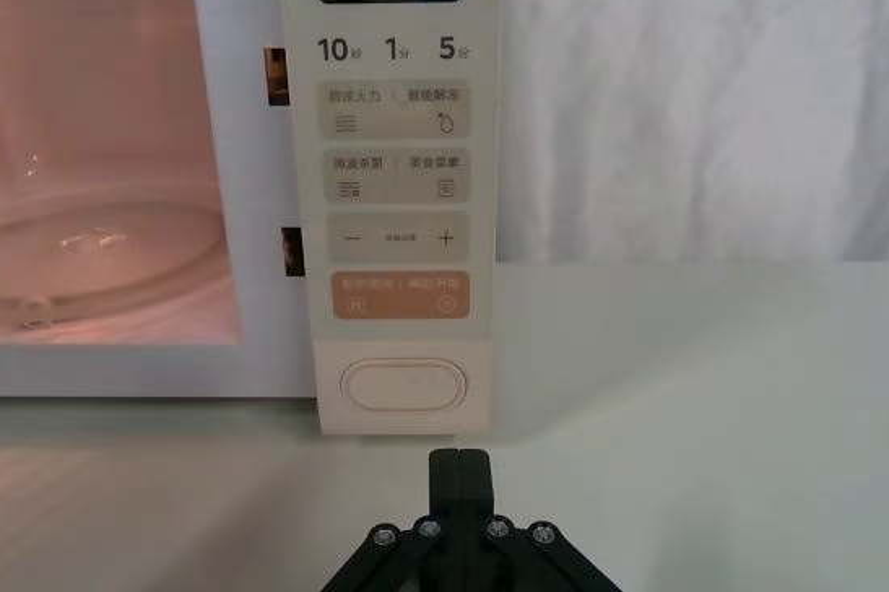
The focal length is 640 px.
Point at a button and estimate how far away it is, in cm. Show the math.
Position in the image: (403, 387)
Endpoints: (340, 385), (465, 385)
Span in the image = 465 - 340 = 125 px
Actual span ≈ 5.7 cm
Distance = focal length * actual span / span in the image = 640 * 5.7 / 125 = 29.2 cm
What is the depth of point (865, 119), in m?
0.536
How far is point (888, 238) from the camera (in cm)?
57.2
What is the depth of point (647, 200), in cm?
57.6
